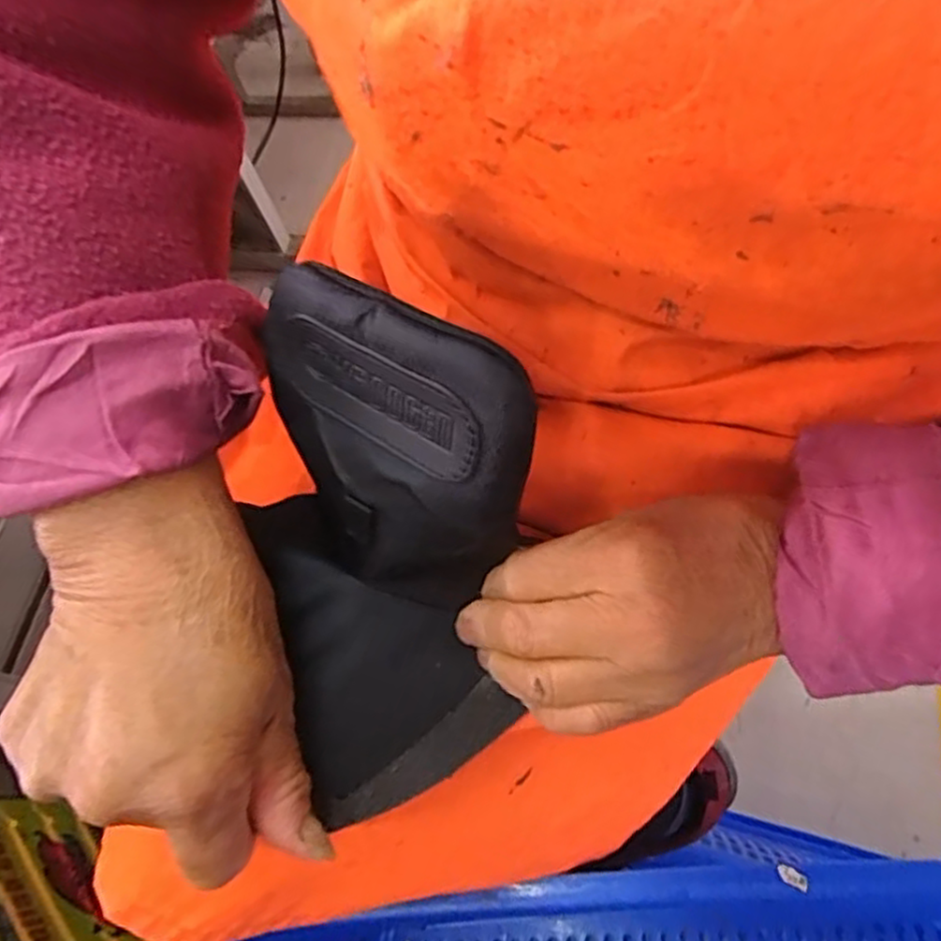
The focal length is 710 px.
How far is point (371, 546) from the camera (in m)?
0.208
